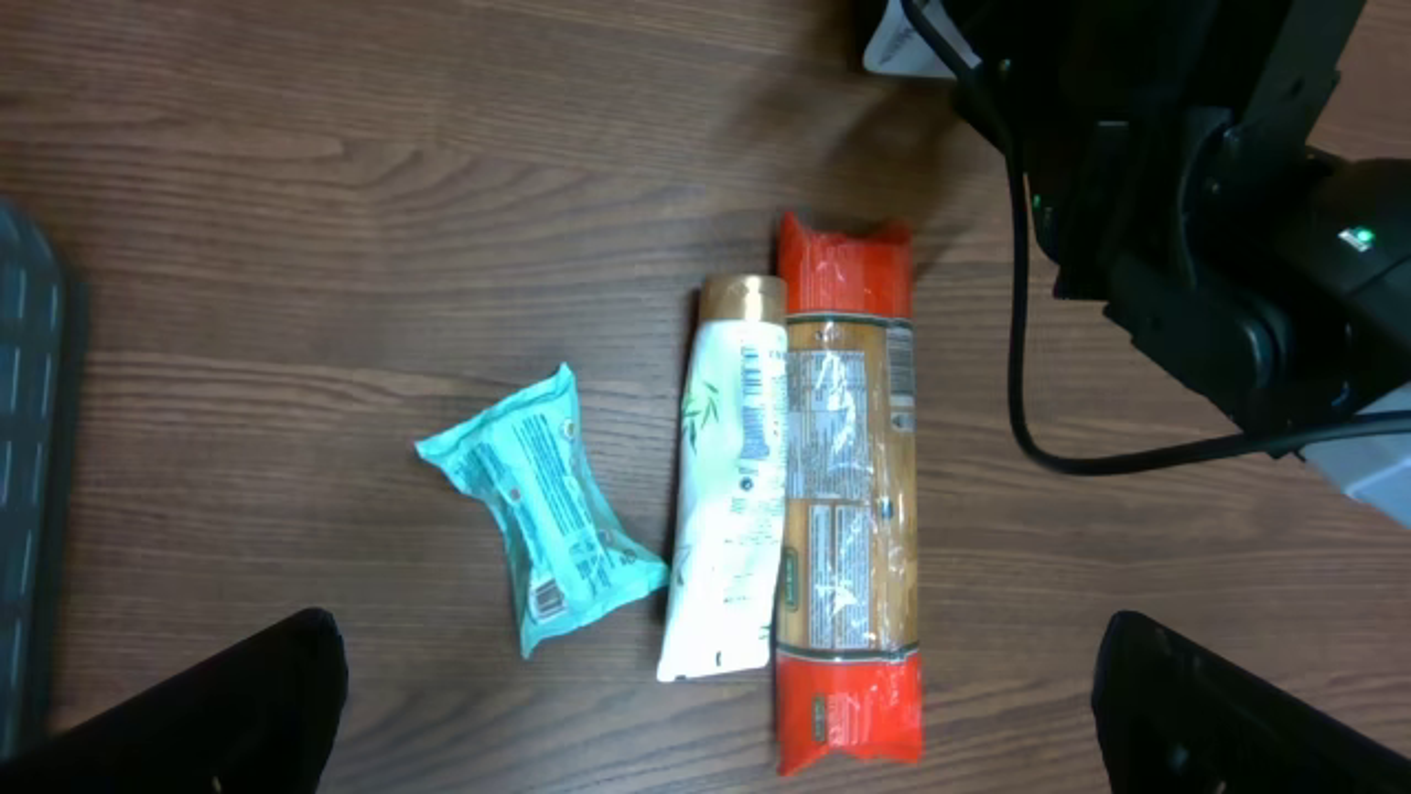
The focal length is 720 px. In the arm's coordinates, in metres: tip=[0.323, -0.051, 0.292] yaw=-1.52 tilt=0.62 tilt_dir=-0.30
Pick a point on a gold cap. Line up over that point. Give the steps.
Gold cap: at (737, 296)
Where the gripper would land: (575, 528)
Gap right in the image: about 0.078 m
Gap up in the image: about 0.120 m
Image right, in the arm's axes = (cos(yaw), sin(yaw)) = (cos(-1.52), sin(-1.52)) = (0.051, -0.999)
Image up, in the arm's axes = (-sin(yaw), cos(yaw)) = (0.999, 0.051)
Move = gap right * image right + gap up * image up = 0.078 * (0.051, -0.999) + 0.120 * (0.999, 0.051) = (0.124, -0.072) m
Target = tip + move = (0.323, -0.051) + (0.124, -0.072) = (0.447, -0.123) m
Length of the move = sqrt(0.124^2 + (-0.072)^2) = 0.143 m
Lined up already (within 0.02 m)? 0.143 >= 0.02, so no
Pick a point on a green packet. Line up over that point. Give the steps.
Green packet: at (512, 459)
Where the gripper would land: (575, 528)
Gap right in the image: about -0.031 m
Gap up in the image: about 0.033 m
Image right, in the arm's axes = (cos(yaw), sin(yaw)) = (cos(-1.52), sin(-1.52)) = (0.051, -0.999)
Image up, in the arm's axes = (-sin(yaw), cos(yaw)) = (0.999, 0.051)
Move = gap right * image right + gap up * image up = -0.031 * (0.051, -0.999) + 0.033 * (0.999, 0.051) = (0.031, 0.033) m
Target = tip + move = (0.323, -0.051) + (0.031, 0.033) = (0.354, -0.018) m
Length of the move = sqrt(0.031^2 + 0.033^2) = 0.045 m
Lined up already (within 0.02 m)? 0.045 >= 0.02, so no
